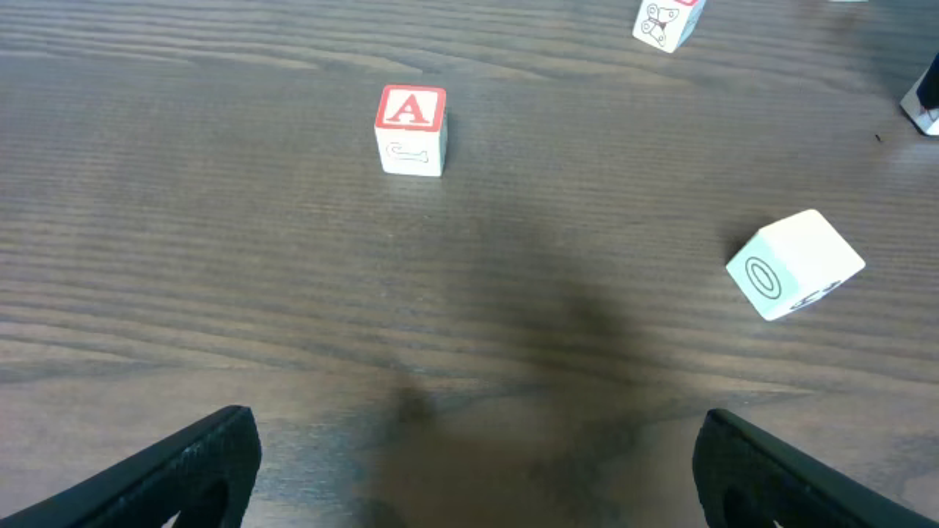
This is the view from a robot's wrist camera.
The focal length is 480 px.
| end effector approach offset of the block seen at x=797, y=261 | 94 mm. |
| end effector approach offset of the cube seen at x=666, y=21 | 245 mm. |
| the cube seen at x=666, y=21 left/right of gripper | Right. |
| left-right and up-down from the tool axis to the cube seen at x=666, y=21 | 115 mm right and 79 mm up. |
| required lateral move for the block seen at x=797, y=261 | Right. |
